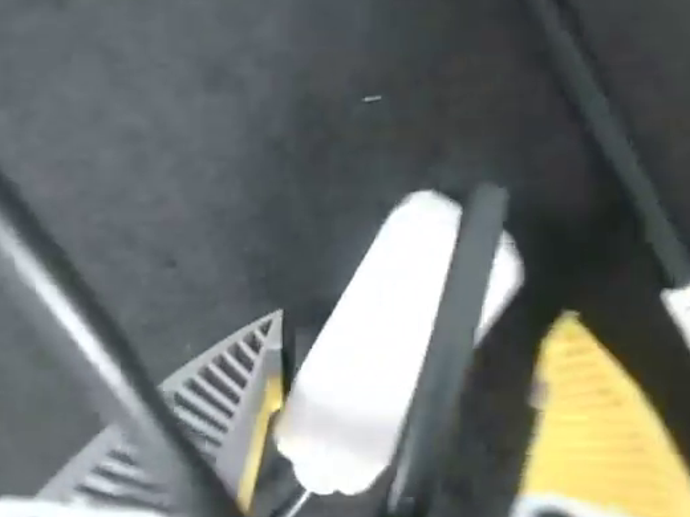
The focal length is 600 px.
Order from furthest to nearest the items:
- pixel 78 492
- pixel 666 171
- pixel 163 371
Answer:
pixel 163 371 > pixel 666 171 > pixel 78 492

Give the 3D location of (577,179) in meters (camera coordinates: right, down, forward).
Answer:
(0.039, -0.013, 0.104)

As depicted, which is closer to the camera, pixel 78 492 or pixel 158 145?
pixel 78 492

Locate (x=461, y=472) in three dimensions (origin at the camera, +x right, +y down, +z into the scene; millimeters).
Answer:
(22, 41, 119)

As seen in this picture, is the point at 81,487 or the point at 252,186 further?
the point at 252,186

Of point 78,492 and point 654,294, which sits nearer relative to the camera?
point 78,492

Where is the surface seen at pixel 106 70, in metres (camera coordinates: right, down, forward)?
(-0.044, -0.034, 0.108)

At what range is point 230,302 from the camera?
0.381 feet

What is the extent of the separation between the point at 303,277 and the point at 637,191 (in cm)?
5.9

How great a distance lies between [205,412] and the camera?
0.099 meters

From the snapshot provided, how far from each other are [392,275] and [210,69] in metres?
0.049

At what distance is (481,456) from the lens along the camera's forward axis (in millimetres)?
118

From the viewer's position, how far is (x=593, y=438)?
0.306ft

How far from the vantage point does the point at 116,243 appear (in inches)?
4.58

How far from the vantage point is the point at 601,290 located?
0.354 ft

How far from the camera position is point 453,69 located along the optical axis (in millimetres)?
102

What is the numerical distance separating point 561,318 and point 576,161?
28 mm

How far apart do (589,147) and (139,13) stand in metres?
0.081

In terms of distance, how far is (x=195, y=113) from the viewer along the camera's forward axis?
0.353 ft

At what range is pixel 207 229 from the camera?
0.113m

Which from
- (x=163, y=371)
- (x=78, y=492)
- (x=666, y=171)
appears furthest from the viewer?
(x=163, y=371)

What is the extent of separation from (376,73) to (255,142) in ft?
0.081
